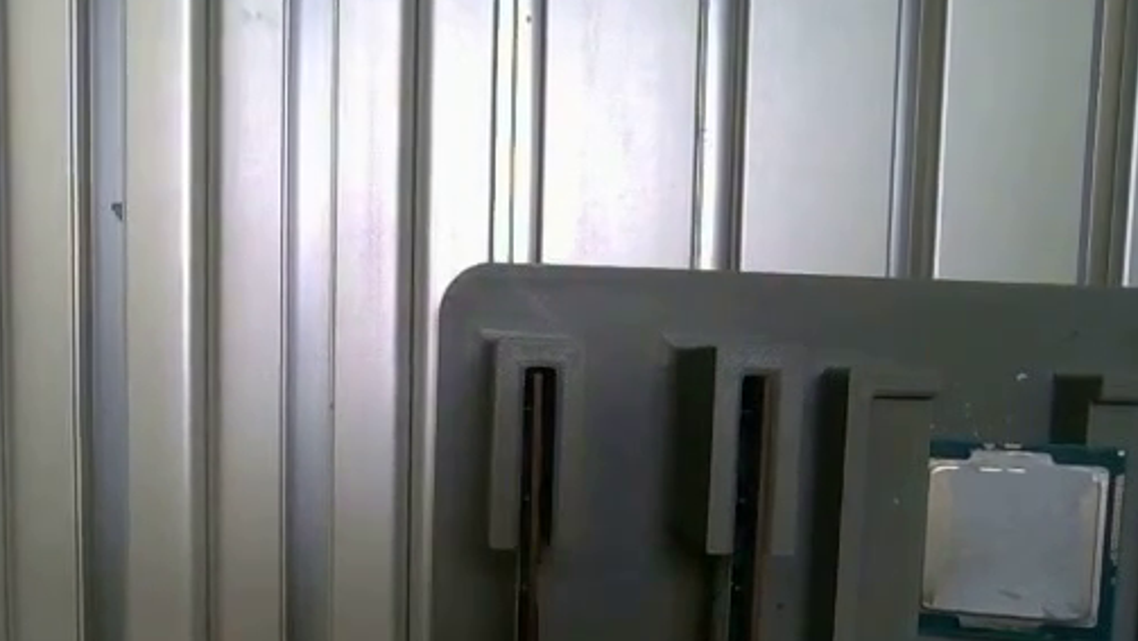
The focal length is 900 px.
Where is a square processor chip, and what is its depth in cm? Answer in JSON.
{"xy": [1019, 562], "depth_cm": 16.2}
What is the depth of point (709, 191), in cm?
17.2
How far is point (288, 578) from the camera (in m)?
0.174
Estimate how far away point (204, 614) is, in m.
0.174
